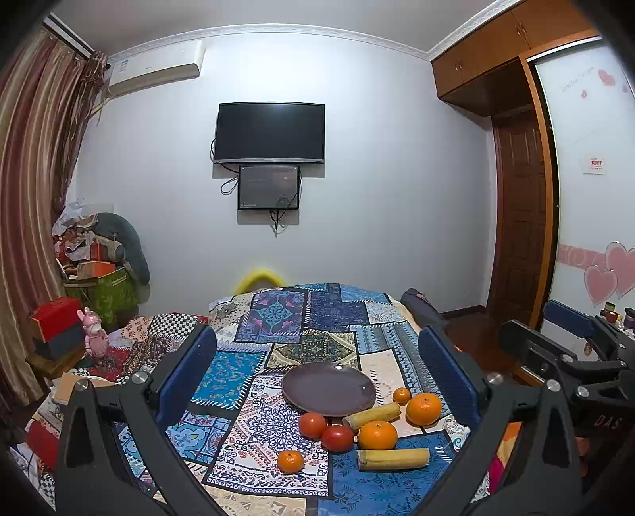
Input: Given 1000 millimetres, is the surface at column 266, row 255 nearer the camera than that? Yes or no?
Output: no
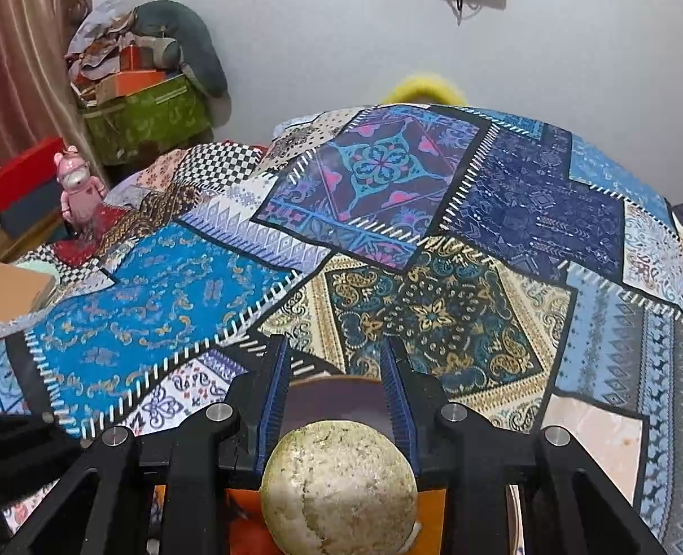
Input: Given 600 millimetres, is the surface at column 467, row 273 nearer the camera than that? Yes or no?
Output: yes
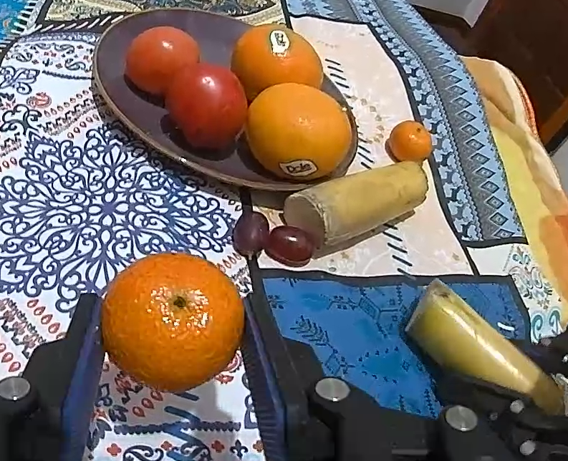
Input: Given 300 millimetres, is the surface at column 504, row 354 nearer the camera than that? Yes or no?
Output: yes
